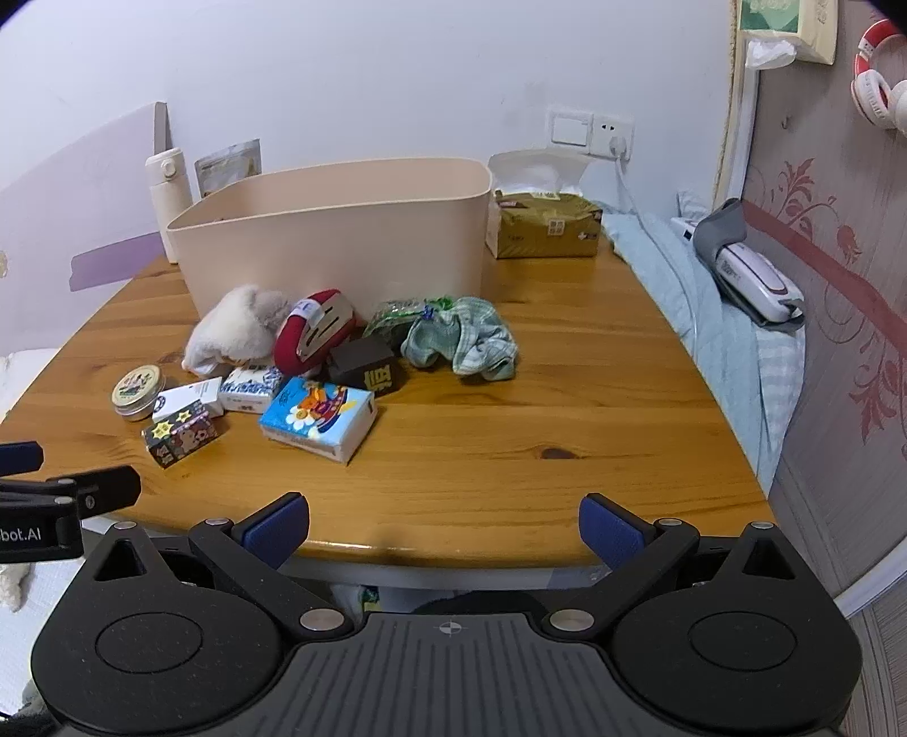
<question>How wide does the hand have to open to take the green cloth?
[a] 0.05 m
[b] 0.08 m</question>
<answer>[b] 0.08 m</answer>
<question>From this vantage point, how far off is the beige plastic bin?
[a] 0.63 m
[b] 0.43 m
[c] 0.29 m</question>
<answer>[c] 0.29 m</answer>
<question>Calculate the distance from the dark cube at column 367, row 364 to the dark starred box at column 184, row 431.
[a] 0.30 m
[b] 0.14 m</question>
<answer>[b] 0.14 m</answer>
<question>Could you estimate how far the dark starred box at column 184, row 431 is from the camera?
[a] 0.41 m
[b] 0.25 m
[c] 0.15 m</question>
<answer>[b] 0.25 m</answer>
